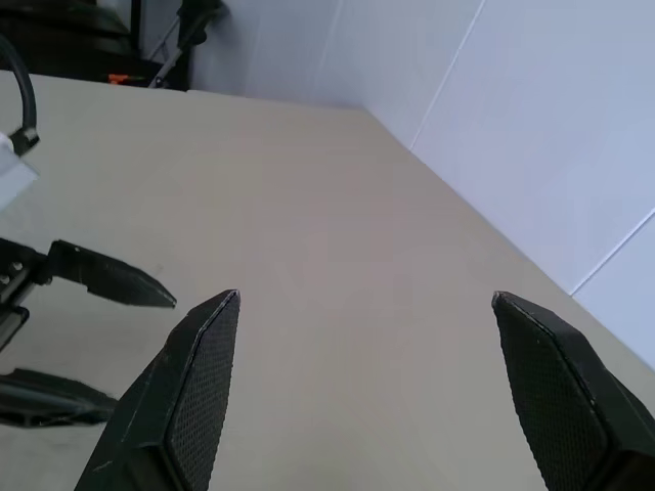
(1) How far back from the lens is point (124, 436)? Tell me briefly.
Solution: Somewhere near 61mm.
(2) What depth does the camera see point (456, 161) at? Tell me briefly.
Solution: I'd say 770mm.
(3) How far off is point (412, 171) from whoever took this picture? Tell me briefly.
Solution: That's 791mm.
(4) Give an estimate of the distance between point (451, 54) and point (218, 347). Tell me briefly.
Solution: Estimated: 808mm.
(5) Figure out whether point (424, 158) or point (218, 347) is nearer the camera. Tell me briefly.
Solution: Closer: point (218, 347)
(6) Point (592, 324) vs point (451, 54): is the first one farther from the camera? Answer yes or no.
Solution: no
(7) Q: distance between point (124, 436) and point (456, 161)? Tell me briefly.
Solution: About 783mm, straight-line.
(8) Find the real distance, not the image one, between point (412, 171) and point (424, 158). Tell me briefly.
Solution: 58mm or so.
